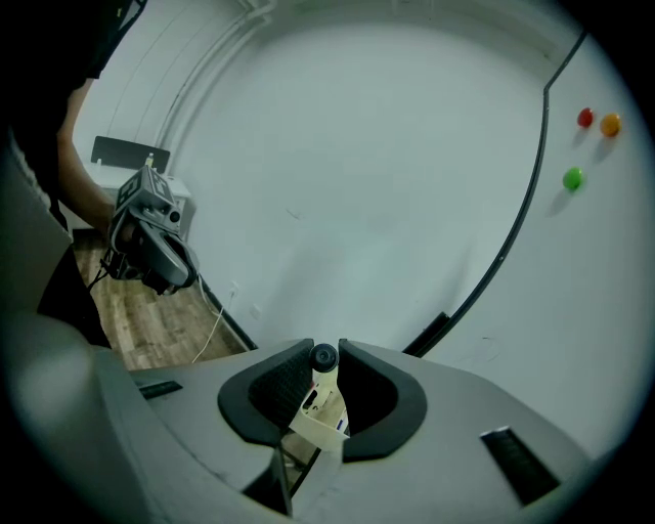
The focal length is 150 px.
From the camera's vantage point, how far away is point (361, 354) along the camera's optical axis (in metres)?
0.076

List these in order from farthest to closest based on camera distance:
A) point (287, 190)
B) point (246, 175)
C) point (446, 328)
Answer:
point (246, 175), point (287, 190), point (446, 328)

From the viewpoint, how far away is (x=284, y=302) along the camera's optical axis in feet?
2.747

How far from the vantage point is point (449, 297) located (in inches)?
20.89

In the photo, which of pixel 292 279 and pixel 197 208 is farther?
pixel 197 208

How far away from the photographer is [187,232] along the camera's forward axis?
123.3cm

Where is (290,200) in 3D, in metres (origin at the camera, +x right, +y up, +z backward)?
(-0.197, 0.319, -0.763)

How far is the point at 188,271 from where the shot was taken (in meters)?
0.139

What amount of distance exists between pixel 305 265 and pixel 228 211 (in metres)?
0.721

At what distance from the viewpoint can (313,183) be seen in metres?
0.707

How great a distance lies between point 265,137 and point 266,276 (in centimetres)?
87.8

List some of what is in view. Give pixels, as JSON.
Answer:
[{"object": "holder", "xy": [325, 420]}]

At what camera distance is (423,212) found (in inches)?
21.57

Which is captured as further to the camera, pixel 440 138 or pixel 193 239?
pixel 193 239

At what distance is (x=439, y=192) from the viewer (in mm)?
513

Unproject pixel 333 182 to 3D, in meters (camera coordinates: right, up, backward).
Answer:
(0.024, 0.365, -0.672)

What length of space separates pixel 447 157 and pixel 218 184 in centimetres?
145.5

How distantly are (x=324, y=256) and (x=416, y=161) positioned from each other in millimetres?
584
